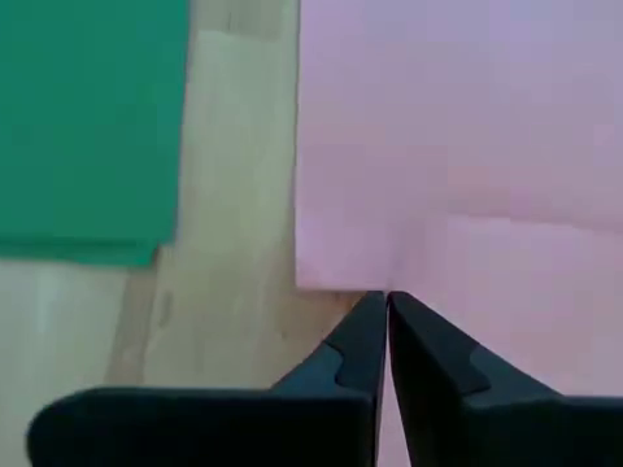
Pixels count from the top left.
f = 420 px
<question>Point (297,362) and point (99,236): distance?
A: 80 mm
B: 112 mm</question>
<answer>B</answer>
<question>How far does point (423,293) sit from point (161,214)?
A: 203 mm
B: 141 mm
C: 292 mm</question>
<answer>B</answer>
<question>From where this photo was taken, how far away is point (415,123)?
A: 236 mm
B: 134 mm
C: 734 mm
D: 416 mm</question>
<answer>A</answer>
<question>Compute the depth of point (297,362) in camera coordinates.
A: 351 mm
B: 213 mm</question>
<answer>B</answer>
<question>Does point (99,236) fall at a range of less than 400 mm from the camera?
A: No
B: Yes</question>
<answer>B</answer>
